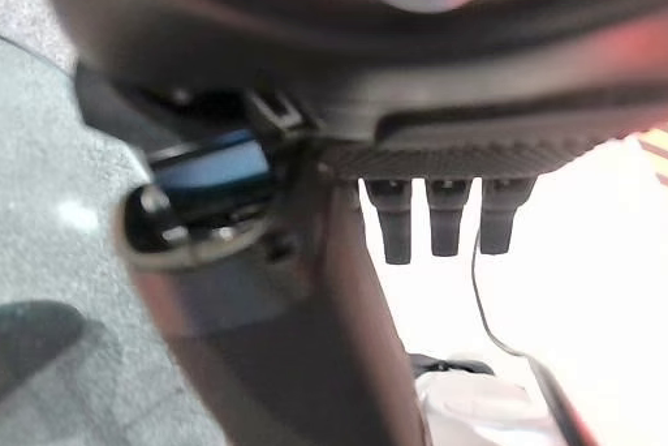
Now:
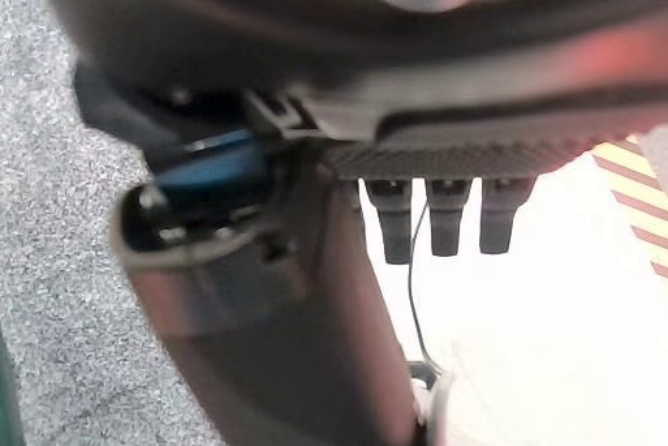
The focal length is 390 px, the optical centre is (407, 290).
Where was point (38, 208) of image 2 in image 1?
hidden
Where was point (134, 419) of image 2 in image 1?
hidden
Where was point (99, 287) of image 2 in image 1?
hidden
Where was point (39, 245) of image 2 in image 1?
hidden
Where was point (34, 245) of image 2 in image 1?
hidden
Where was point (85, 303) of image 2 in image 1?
hidden
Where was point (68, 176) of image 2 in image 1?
hidden
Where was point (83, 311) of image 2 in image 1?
hidden
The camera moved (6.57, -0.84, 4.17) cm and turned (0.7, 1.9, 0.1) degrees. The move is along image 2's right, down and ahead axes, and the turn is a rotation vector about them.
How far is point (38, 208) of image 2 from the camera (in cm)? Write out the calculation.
Same point in image 1: hidden, so can't triangulate
Depth: about 53.7 cm
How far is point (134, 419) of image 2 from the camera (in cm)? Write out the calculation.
Same point in image 1: hidden, so can't triangulate
Depth: about 50.7 cm
